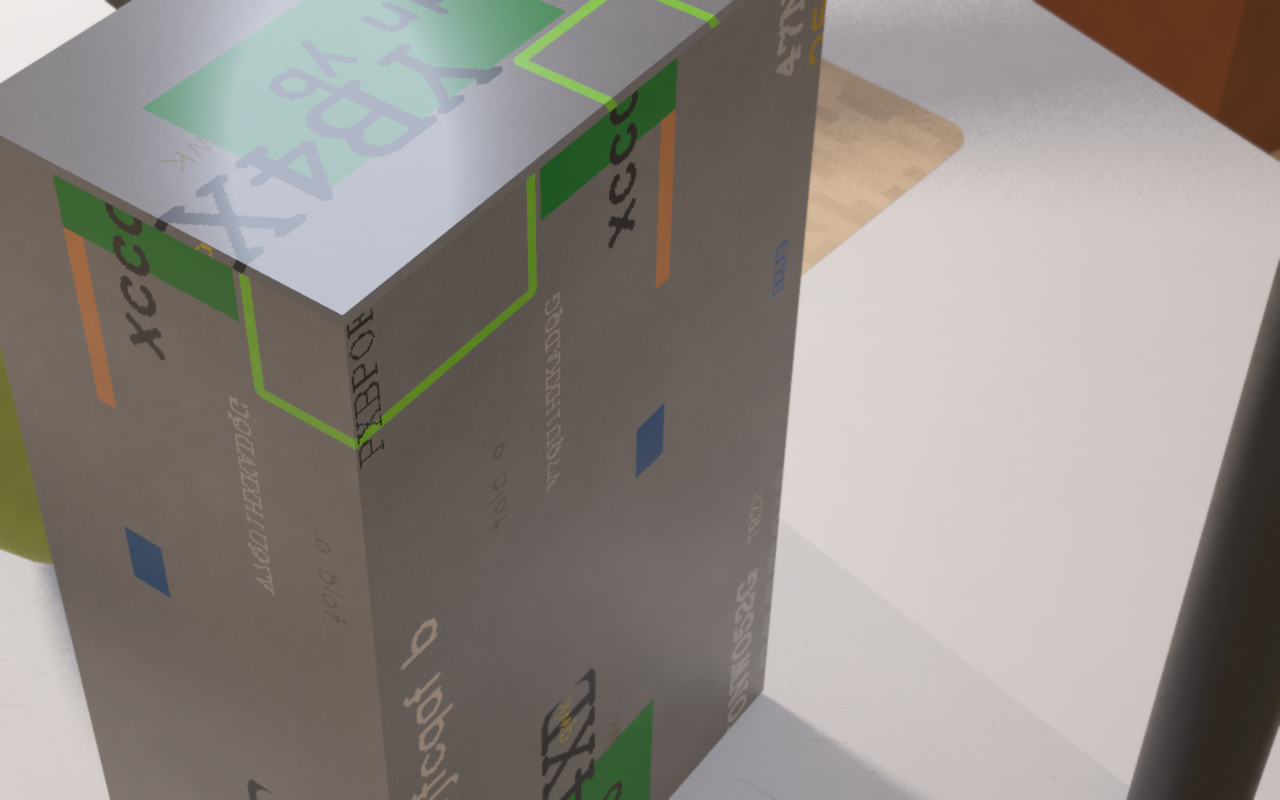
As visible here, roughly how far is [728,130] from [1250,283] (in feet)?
2.215

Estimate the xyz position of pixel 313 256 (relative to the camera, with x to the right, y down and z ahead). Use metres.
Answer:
(-0.036, -0.016, 0.247)

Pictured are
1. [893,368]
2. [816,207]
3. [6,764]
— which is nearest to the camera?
[6,764]

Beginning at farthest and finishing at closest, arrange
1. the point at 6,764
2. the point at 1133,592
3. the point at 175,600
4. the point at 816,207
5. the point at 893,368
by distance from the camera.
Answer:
the point at 816,207
the point at 893,368
the point at 1133,592
the point at 6,764
the point at 175,600

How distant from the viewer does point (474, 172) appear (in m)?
0.258

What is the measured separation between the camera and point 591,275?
283mm

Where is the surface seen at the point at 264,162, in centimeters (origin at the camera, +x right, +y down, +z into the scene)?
(-4.3, -2.7, 25.9)

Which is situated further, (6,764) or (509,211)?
(6,764)

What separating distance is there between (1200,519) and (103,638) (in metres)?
0.582

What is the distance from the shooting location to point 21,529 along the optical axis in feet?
1.300

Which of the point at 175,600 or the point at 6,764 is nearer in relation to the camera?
the point at 175,600

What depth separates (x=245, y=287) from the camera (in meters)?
0.247

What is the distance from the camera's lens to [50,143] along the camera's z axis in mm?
261

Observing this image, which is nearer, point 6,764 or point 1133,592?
point 6,764

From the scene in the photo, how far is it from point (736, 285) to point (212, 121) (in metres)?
0.087

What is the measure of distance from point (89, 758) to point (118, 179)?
0.170m

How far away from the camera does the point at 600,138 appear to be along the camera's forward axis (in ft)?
0.884

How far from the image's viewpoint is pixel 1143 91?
1.024 metres

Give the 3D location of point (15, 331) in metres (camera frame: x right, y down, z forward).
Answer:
(-0.079, -0.009, 0.286)

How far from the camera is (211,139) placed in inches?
10.31

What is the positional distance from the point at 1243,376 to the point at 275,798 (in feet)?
2.103

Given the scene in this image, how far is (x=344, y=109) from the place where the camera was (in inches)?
10.50

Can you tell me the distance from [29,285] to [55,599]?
159 mm
